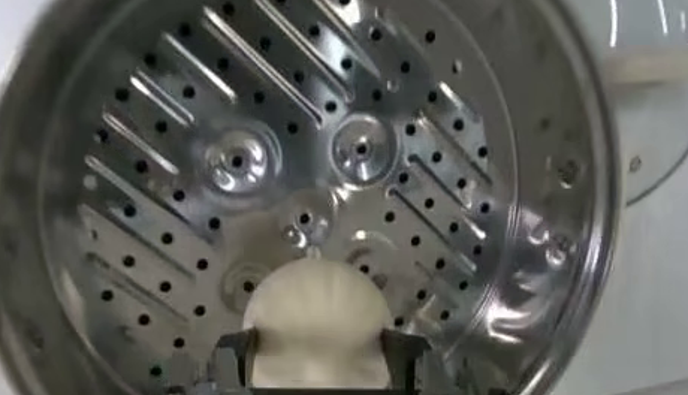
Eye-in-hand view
What depth would a depth sensor at the camera report for the spot at x=263, y=130? In mm, please.
Looks like 269 mm.

The spot at x=597, y=392 — depth? In mm, please.
About 605 mm.

The spot at x=174, y=320 — depth? In mm, please.
Approximately 271 mm.

